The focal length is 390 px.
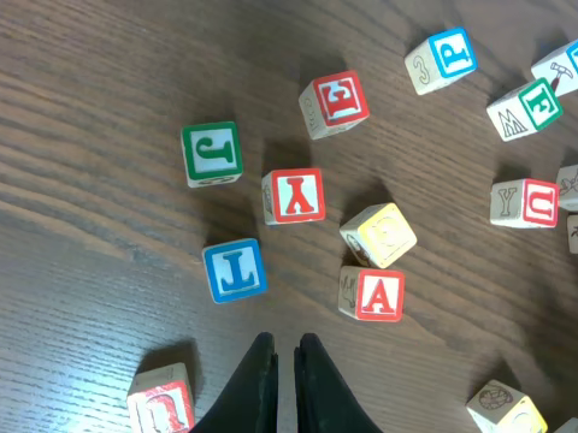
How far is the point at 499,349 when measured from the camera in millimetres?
289

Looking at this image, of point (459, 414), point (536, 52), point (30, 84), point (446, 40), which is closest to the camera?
point (30, 84)

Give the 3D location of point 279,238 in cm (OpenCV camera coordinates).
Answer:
(-0.6, 1.4, 25.1)

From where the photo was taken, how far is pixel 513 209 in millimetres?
272

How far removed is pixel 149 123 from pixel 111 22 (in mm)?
65

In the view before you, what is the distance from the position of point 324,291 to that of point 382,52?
17.3 cm

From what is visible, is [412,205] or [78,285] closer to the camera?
[78,285]

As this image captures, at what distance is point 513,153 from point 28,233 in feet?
1.099

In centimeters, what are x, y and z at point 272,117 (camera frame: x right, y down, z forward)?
(-1.1, -6.5, 25.5)

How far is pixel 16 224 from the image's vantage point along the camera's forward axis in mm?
213

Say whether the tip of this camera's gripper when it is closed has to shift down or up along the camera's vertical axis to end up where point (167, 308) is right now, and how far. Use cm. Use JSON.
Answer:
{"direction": "down", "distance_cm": 2.1}

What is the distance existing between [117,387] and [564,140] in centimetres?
36.9

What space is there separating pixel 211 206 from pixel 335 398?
0.190 metres

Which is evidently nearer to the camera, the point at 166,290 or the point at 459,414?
the point at 166,290

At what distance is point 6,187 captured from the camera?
0.700 ft

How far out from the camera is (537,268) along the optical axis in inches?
11.87

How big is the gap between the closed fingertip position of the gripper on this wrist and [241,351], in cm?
15.7

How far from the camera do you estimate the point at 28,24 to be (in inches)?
8.69

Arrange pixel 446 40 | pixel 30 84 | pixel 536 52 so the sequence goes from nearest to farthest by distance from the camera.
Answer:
pixel 30 84 → pixel 446 40 → pixel 536 52

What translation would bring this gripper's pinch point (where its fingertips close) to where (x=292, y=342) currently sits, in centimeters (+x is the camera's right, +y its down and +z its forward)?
(0.4, 4.7, 15.5)

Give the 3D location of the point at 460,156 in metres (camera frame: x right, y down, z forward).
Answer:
(0.126, -0.044, 0.289)

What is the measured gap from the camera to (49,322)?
8.47 inches

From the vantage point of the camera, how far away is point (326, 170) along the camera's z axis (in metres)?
0.262

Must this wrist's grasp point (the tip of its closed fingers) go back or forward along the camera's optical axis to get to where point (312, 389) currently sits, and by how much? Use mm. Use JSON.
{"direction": "back", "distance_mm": 28}

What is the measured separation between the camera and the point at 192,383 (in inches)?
9.17

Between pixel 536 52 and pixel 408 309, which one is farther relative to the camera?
pixel 536 52
